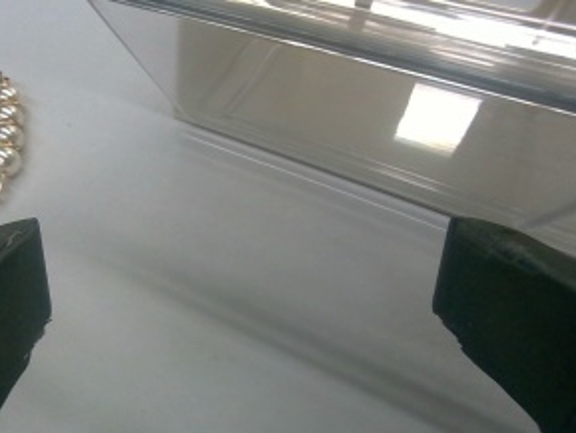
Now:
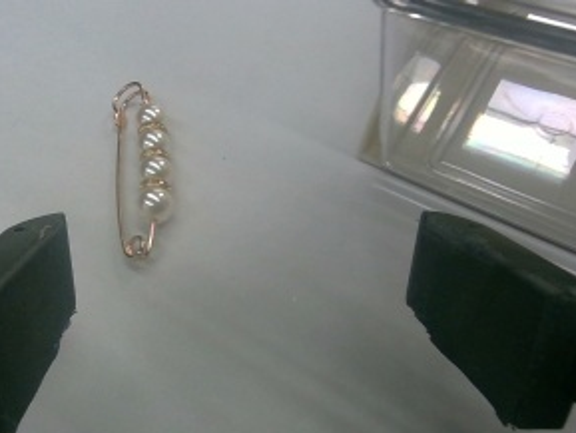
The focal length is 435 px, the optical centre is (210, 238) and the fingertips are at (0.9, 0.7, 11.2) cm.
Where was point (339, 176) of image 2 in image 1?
[159, 131]
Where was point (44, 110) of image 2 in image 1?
out of view
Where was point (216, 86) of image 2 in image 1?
[65, 70]
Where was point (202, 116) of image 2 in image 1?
[52, 94]
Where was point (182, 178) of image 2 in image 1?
[34, 142]
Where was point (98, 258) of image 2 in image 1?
out of view
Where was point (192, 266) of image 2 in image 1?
[34, 203]
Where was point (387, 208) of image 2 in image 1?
[196, 153]
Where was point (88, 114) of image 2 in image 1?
out of view
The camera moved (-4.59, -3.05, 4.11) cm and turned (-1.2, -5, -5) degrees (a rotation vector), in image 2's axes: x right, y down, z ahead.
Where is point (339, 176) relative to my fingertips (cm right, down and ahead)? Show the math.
Match in image 1: (159, 131)
Lens distortion: small
With the camera's turn undone = (159, 131) rotated by (1.2, 5, 5) degrees = (207, 120)
Disparity in x = 207 - 339 = -132 px
Pixels from centre = 207 - 210 = -3 px
Depth = (focal length * move right - pixels from centre * move ahead) / disparity = (435 * (-4.59) - (-3) * 4.11) / (-132) = (-1996.65 - (-12.33)) / (-132) = -1984.32 / (-132) = 15.0 cm
Right of the camera = (x - centre x) * depth / focal length = (339 - 210) * 15.0 / 435 = 4.4 cm
Down from the camera = (y - centre y) * depth / focal length = (176 - 238) * 15.0 / 435 = -2.1 cm
From the fingertips = (right, down, depth) - fingertips = (4.4, -2.1, 15.0) - (0.9, 0.7, 11.2) = (3.5, -2.8, 3.8) cm
Between the fingers? no
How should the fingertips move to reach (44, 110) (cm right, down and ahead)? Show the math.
Match in image 1: out of view, so can't triangulate
Depth ≈ 17.2 cm
Right of the camera = (x - centre x) * depth / focal length = (44 - 210) * 17.2 / 435 = -6.6 cm
Down from the camera = (y - centre y) * depth / focal length = (110 - 238) * 17.2 / 435 = -5.1 cm
From the fingertips = (right, down, depth) - fingertips = (-6.6, -5.1, 17.2) - (0.9, 0.7, 11.2) = (-7.5, -5.8, 6.0) cm
Between the fingers? no
